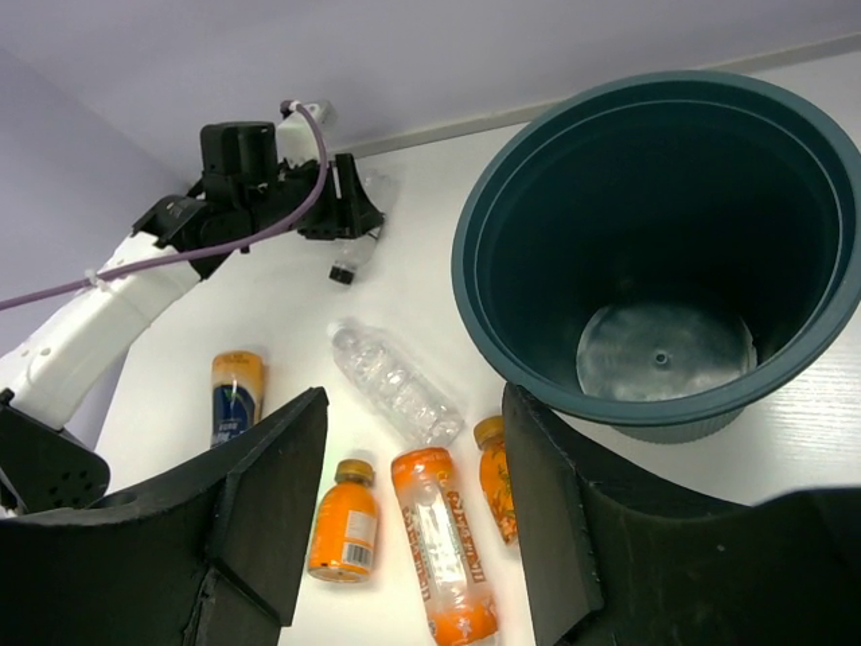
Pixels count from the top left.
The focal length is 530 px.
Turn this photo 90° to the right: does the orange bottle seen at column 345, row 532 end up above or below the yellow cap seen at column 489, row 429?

above

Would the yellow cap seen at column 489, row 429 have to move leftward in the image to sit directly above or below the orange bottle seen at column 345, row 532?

yes

